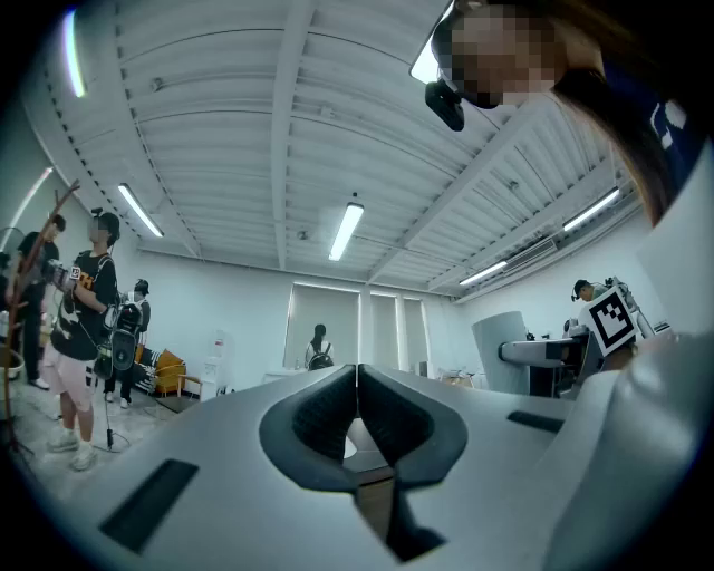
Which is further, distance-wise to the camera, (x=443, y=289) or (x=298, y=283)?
(x=443, y=289)

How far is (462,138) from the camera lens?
1267mm

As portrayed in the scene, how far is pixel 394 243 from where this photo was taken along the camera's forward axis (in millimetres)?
2944

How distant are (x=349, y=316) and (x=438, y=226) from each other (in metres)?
2.76

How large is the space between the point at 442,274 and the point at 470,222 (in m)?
1.96

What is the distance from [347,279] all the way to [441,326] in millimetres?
3172

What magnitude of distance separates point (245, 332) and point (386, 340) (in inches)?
127.68

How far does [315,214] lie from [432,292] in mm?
4034

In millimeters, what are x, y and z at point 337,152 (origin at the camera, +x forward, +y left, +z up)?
(1534, 214, 1397)

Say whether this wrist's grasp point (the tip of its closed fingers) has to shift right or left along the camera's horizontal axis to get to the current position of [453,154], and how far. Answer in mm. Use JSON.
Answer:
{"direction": "right", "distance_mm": 1058}

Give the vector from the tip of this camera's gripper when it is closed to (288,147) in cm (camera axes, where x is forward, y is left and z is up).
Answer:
(132.6, 74.3, 149.1)

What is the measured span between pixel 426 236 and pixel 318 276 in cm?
243.5

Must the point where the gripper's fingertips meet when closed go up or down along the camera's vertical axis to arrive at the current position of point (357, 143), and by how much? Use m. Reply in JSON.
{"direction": "up", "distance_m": 1.487}

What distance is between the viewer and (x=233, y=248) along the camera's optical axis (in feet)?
10.09

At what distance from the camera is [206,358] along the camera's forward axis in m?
2.28

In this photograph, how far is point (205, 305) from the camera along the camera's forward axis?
9.379 feet

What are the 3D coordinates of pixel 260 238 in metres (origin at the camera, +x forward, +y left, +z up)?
(2.838, 1.808, 0.829)

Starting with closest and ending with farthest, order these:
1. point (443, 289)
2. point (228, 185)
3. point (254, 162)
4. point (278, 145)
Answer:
1. point (278, 145)
2. point (254, 162)
3. point (228, 185)
4. point (443, 289)

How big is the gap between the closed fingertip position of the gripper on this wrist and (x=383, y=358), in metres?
4.26

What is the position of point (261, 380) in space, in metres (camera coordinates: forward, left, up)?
(2.779, 1.888, -1.945)

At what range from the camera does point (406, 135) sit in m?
1.34

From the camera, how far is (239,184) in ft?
5.81

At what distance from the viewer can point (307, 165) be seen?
65.42 inches

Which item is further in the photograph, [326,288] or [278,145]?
[326,288]

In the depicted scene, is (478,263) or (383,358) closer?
(478,263)

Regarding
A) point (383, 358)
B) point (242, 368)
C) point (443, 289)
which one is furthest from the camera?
point (443, 289)

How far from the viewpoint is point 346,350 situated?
3.72 meters
